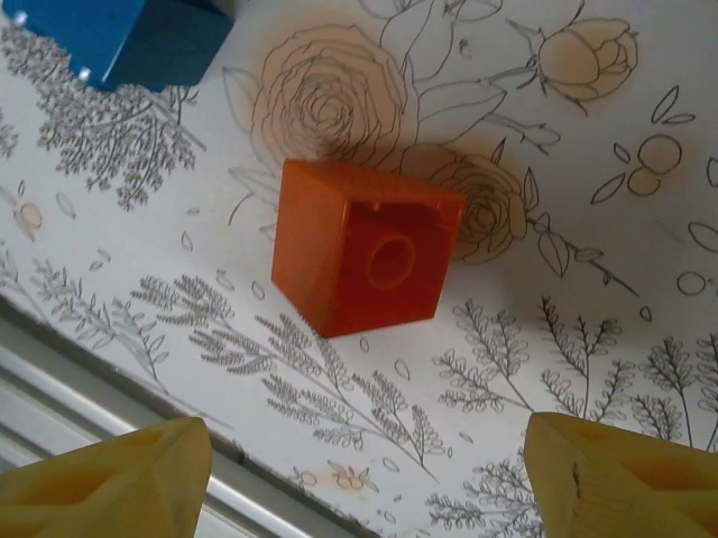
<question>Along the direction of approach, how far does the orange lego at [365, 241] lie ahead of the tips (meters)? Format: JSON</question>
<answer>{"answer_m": 0.012}</answer>
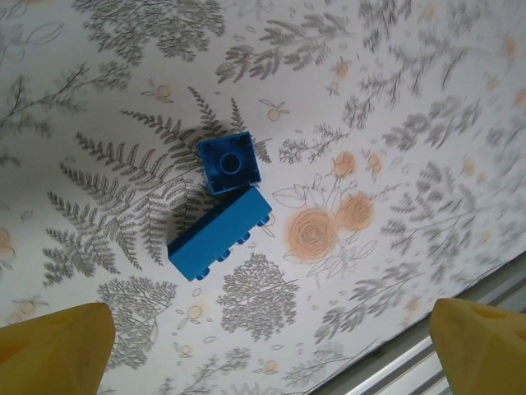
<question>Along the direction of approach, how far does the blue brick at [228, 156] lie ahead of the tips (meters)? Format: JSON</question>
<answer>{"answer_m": 0.115}</answer>
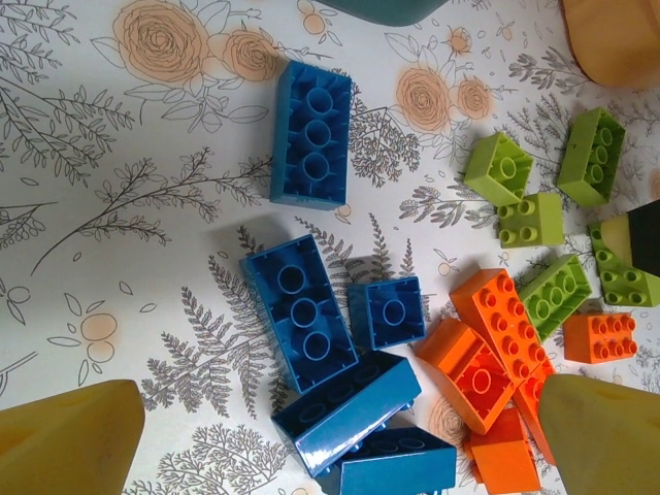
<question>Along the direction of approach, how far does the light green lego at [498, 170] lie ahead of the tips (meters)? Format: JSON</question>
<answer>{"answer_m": 0.166}</answer>
